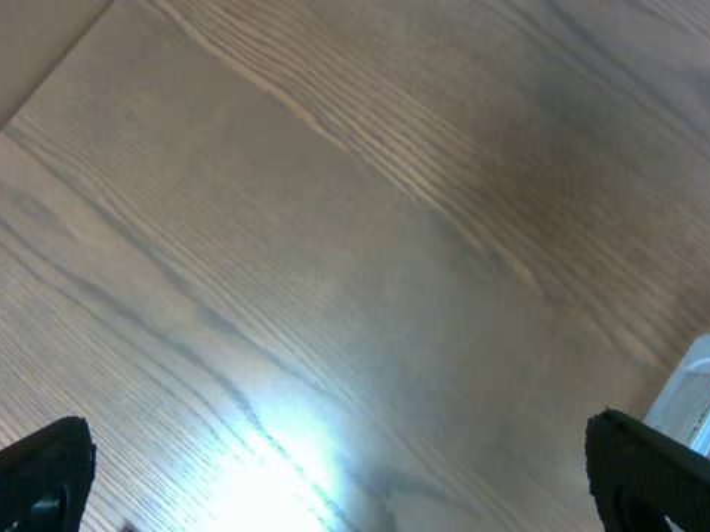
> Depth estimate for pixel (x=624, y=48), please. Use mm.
Approximately 452 mm.
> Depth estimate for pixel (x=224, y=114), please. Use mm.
Approximately 466 mm.
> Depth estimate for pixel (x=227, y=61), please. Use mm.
Approximately 474 mm.
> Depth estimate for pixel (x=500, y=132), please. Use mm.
Approximately 447 mm.
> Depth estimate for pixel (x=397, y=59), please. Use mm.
Approximately 464 mm.
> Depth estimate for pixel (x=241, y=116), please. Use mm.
Approximately 465 mm.
